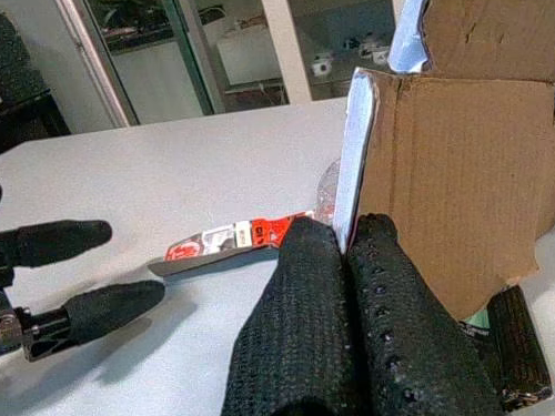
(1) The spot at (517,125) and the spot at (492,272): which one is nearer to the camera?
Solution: The nearer one is the spot at (517,125).
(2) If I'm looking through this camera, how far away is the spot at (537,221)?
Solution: Looks like 9.3 inches.
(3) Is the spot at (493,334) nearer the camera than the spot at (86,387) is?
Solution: yes
